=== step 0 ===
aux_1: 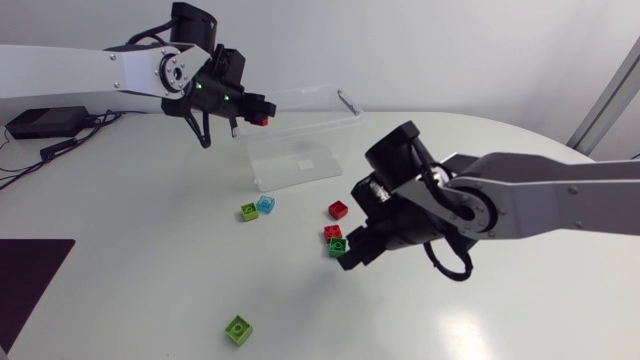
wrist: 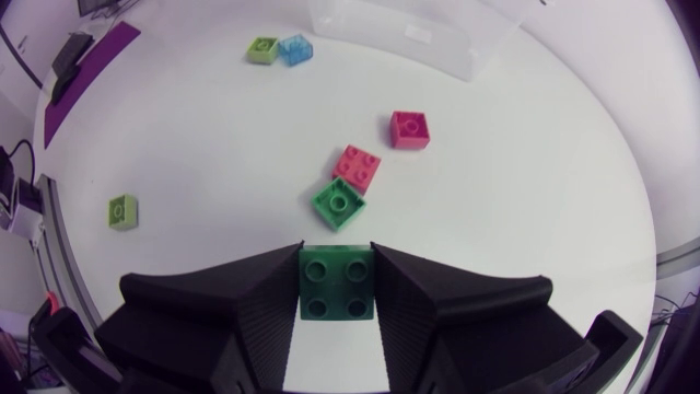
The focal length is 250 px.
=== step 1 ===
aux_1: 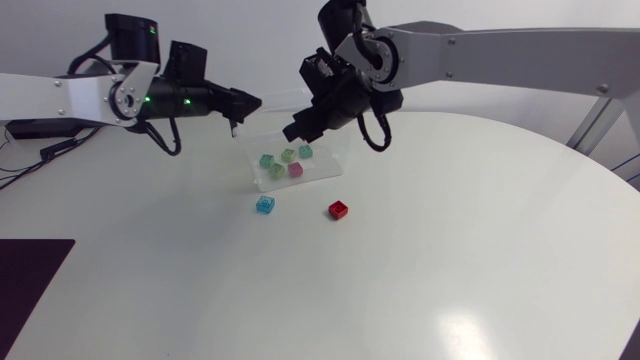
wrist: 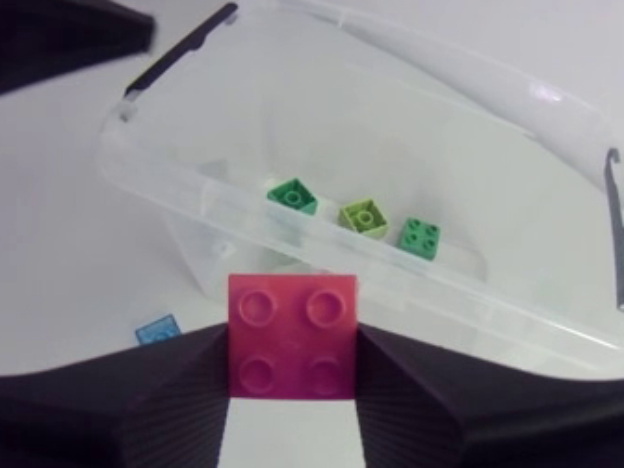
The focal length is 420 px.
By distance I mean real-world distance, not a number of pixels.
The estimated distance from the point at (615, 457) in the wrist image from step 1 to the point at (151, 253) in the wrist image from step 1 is 36 cm.
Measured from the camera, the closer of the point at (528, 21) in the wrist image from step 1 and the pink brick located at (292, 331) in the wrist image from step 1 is the pink brick located at (292, 331) in the wrist image from step 1.
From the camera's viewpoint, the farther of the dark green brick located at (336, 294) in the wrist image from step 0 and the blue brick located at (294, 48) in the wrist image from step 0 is the blue brick.
